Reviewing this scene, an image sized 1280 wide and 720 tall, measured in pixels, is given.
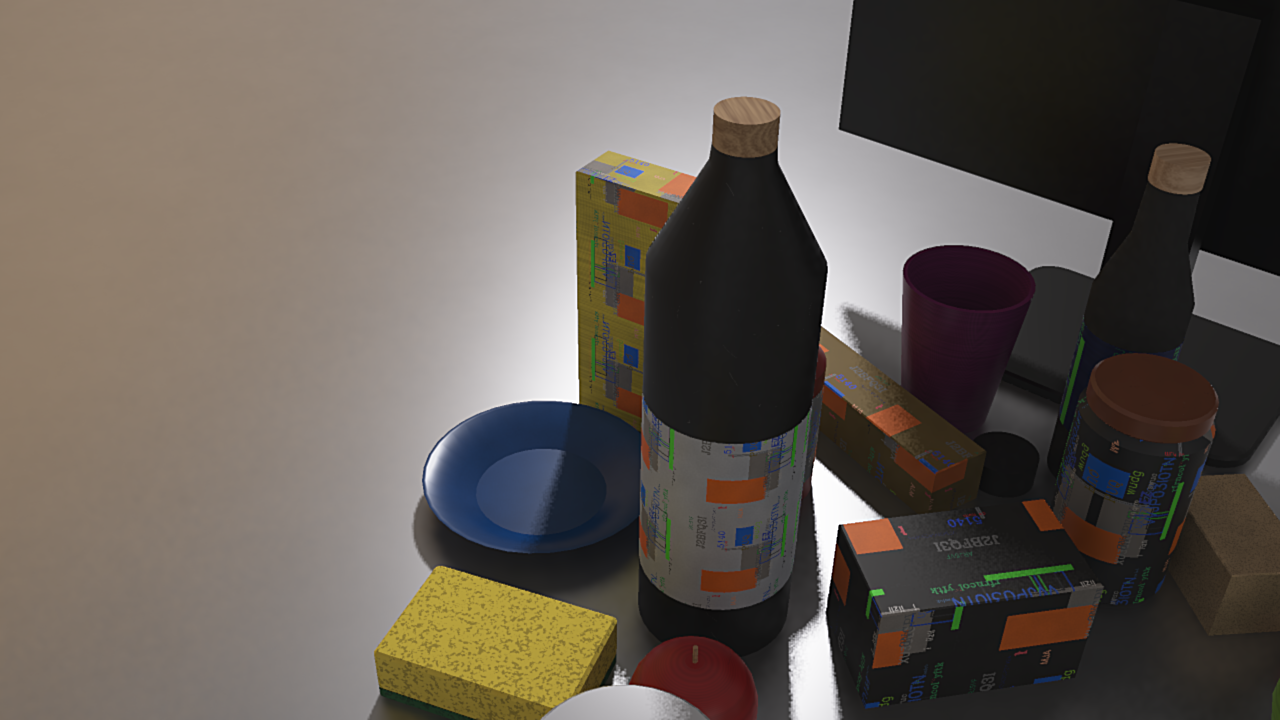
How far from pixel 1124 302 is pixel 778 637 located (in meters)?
0.285

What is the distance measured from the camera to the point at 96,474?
83.3cm

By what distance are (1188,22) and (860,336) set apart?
319 millimetres

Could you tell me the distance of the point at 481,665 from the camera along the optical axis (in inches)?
26.07

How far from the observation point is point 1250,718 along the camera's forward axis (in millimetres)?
685

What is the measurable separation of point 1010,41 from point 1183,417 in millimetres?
341

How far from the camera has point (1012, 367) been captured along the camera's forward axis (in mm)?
932

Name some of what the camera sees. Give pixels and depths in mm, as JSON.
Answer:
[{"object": "box", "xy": [896, 434], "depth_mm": 816}, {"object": "cap", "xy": [1007, 464], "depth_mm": 825}]

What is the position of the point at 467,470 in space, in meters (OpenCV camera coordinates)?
(-0.112, 0.072, 0.829)

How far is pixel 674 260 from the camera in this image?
590mm

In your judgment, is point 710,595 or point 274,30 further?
point 274,30

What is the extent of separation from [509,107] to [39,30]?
23.26 inches

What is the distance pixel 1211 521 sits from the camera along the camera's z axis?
29.19 inches

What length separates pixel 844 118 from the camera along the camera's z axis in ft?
3.343

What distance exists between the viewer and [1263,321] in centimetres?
100.7

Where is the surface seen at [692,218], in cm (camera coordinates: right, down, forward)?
(2.4, -6.5, 58.4)

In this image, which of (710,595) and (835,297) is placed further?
(835,297)

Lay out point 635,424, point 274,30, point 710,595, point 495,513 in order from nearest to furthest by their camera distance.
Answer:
point 710,595 → point 495,513 → point 635,424 → point 274,30
